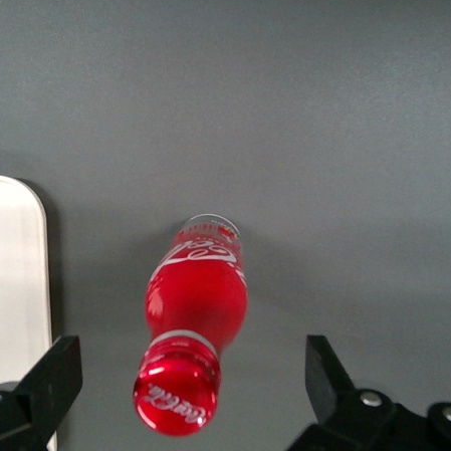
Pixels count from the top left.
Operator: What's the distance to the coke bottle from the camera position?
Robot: 13.6 centimetres
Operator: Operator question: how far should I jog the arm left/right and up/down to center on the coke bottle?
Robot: Right 0.1 centimetres / up 1.0 centimetres
